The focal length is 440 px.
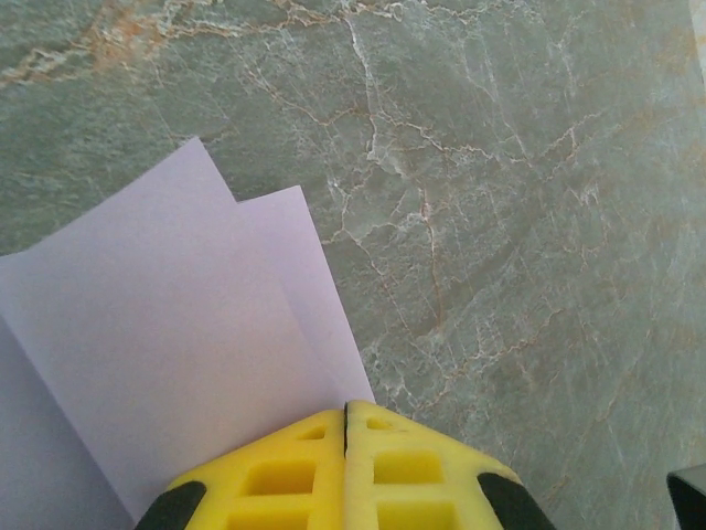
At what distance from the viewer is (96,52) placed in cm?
7.7

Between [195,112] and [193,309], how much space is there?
0.131 feet

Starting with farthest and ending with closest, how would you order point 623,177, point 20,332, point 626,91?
point 626,91 → point 623,177 → point 20,332

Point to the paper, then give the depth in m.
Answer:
[166, 332], 0.075 m

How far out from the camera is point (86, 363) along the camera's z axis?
2.67 inches

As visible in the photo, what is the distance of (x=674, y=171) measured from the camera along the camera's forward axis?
1.060ft

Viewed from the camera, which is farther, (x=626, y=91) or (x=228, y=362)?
(x=626, y=91)

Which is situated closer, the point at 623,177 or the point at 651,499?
the point at 651,499

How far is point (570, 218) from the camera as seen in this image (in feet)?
0.64

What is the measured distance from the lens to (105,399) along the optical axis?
6.9 centimetres

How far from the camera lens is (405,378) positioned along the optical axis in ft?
0.38

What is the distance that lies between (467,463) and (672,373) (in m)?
0.27

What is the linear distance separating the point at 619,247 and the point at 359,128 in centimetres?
18.3

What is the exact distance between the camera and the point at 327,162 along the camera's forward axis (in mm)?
108

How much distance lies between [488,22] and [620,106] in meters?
0.14

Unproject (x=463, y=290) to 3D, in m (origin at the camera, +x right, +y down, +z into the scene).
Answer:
(0.036, 0.008, 0.136)

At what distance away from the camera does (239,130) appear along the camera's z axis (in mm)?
93

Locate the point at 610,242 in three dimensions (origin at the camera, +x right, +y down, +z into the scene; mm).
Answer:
(135, -12, 222)
